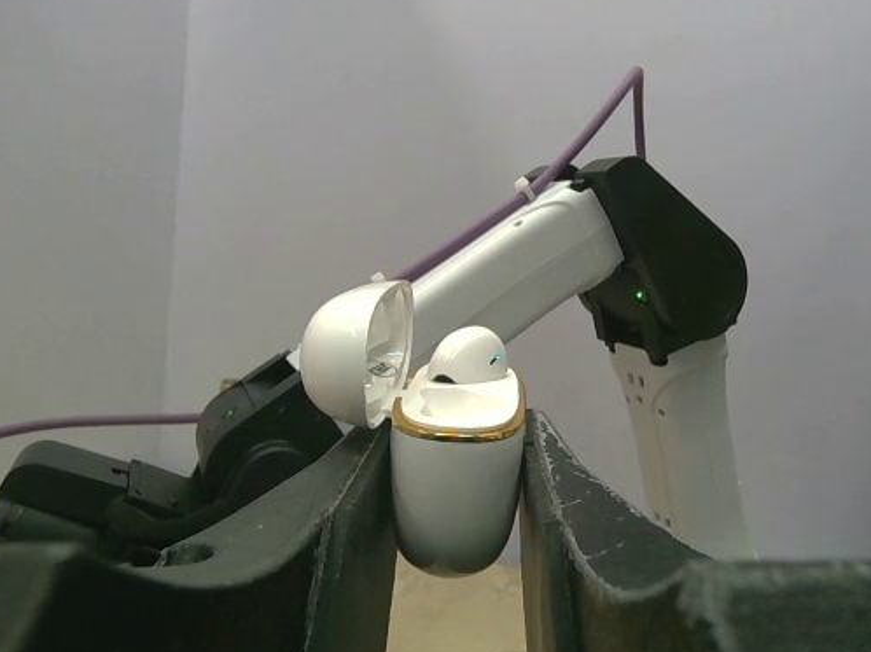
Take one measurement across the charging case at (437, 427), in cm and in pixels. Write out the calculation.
Physical size ≈ 5.3 cm
Edge pixels: (355, 289), (505, 541)
Size in pixels = √((505 − 355)² + (541 − 289)²) = 293 px
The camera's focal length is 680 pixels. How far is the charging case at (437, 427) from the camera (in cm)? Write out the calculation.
Distance from the camera = focal length × physical size ÷ size in pixels = 680 × 5.3 ÷ 293 = 12.3 cm
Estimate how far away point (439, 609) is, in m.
0.686
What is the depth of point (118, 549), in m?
0.284
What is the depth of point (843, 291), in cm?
72.5
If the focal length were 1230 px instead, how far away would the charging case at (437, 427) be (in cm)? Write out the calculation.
Distance from the camera = focal length × physical size ÷ size in pixels = 1230 × 5.3 ÷ 293 = 22.2 cm
